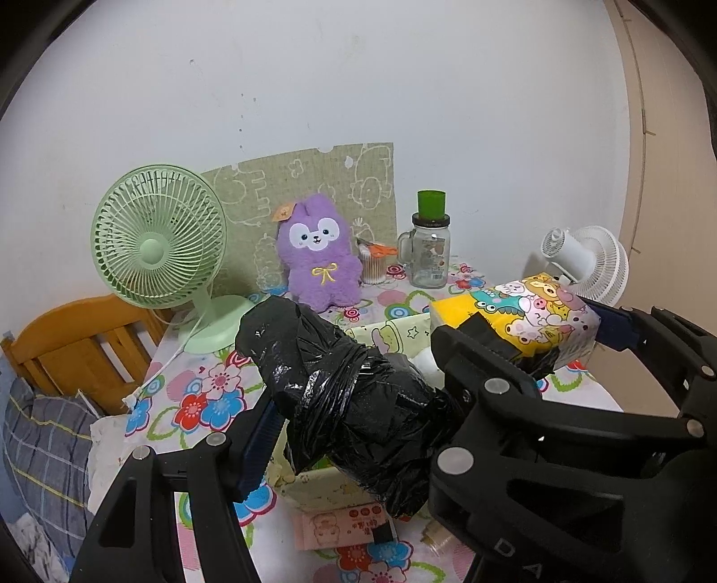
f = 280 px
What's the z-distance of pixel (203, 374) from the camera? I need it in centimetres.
38.1 centimetres.
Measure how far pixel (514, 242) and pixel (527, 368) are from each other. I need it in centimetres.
75.1 centimetres.
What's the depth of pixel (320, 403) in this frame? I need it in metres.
0.089 metres.
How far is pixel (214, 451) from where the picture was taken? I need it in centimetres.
6.4 centimetres.
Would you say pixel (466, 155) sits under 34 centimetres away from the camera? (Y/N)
N.
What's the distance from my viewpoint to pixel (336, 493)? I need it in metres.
0.168 metres.
